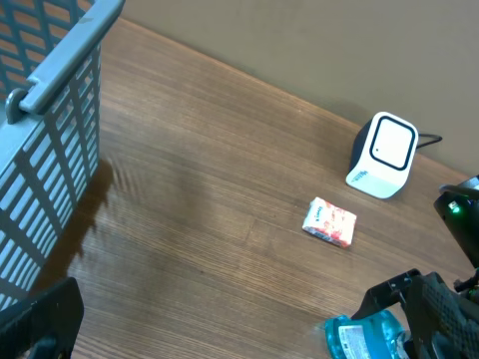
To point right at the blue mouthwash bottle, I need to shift 12.9 cm to the right and 24.5 cm down.
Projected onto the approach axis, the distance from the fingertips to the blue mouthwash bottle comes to 17.3 cm.
